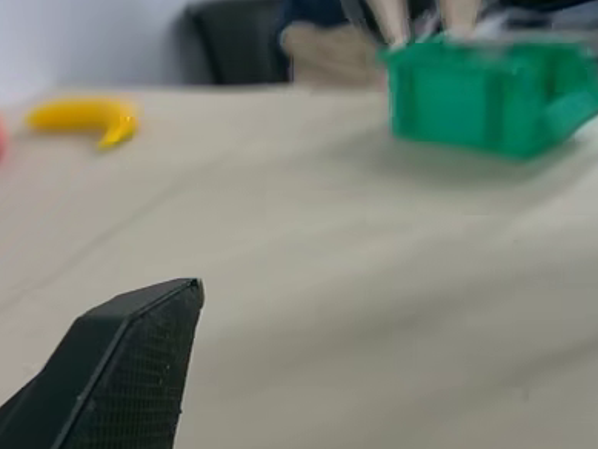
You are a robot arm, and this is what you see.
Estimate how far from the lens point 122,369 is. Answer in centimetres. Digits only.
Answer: 7.2
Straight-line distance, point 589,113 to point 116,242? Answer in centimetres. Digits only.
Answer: 38.3
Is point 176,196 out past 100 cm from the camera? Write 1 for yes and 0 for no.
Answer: 0
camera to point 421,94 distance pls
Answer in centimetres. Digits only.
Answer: 54.3
